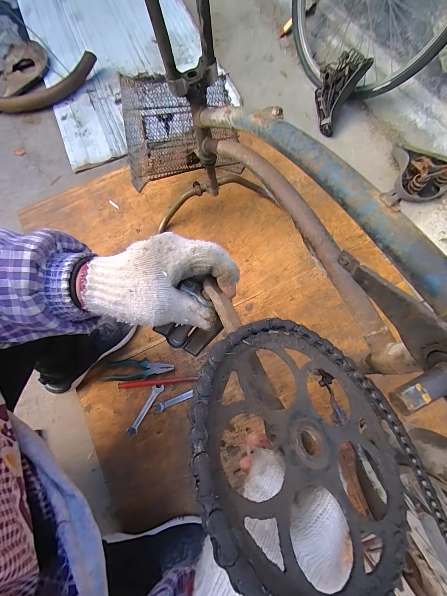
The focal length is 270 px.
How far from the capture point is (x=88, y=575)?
11.27 inches

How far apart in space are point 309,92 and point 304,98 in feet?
0.10

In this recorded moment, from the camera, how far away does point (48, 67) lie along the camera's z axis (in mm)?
1014

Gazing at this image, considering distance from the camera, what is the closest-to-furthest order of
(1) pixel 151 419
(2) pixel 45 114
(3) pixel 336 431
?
(3) pixel 336 431 < (1) pixel 151 419 < (2) pixel 45 114

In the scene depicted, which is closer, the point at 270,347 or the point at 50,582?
the point at 270,347

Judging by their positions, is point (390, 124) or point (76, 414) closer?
point (76, 414)

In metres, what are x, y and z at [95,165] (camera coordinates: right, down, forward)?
(-0.448, -0.462, 0.952)

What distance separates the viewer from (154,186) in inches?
35.03

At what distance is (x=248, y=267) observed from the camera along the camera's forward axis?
0.84 m

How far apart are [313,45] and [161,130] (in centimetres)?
88.3

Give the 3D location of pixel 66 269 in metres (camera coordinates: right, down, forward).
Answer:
(-0.142, -0.026, 0.248)

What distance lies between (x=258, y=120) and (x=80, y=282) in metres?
0.27

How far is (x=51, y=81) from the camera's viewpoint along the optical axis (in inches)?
39.92

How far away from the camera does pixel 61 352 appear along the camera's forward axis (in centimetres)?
58.0

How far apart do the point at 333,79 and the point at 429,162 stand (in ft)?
1.42

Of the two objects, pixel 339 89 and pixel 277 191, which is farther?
pixel 339 89

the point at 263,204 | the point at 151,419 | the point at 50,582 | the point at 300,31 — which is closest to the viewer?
the point at 50,582

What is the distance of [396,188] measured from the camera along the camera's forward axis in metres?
0.94

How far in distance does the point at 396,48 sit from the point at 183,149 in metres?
0.96

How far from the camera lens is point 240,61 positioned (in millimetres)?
1161

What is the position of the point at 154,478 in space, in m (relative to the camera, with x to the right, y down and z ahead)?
(-0.169, 0.444, 0.673)

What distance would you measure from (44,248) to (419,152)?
1177mm

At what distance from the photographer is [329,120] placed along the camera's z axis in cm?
98.6
